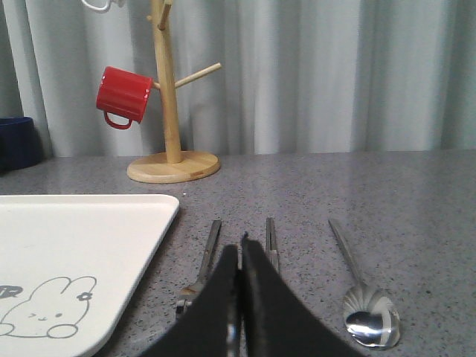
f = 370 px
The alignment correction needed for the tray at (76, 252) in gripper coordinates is 6.2 in to the left and 5.0 in down.
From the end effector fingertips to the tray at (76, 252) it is 11.4 in.
